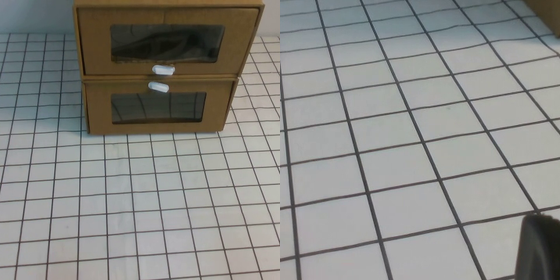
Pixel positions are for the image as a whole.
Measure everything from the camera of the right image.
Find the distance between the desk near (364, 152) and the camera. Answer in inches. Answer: The camera is separated from the desk near (364, 152) by 13 in.
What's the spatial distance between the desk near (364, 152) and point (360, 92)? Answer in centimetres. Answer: The real-world distance between the desk near (364, 152) and point (360, 92) is approximately 8 cm.
